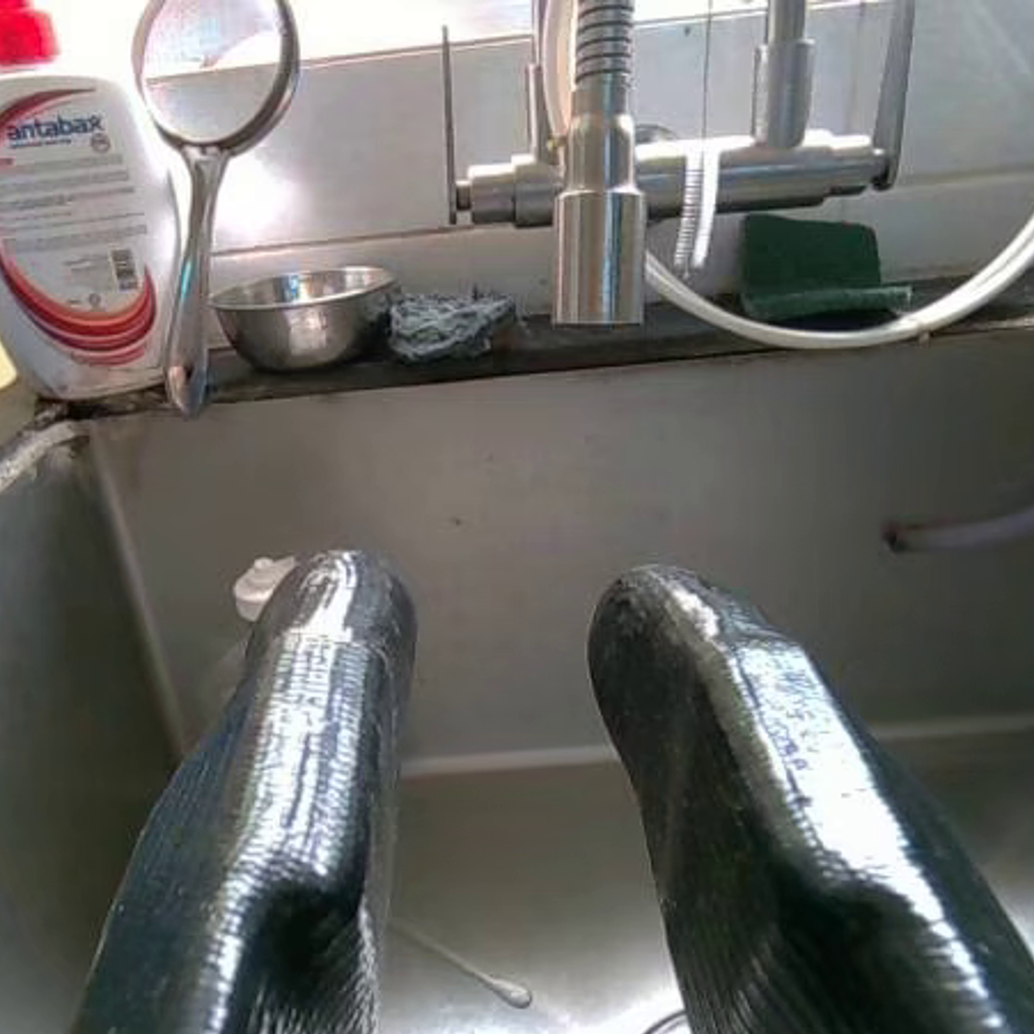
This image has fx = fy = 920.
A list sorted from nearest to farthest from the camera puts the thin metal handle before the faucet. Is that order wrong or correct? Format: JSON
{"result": "wrong"}
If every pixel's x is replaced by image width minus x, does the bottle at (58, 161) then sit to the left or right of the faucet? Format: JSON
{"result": "right"}
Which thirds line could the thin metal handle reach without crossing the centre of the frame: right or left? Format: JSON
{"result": "left"}
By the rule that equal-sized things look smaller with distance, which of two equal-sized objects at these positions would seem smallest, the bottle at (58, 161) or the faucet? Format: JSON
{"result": "the bottle"}
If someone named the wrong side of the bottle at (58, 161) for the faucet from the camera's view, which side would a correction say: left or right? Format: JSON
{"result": "right"}
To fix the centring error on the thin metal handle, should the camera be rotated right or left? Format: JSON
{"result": "left"}
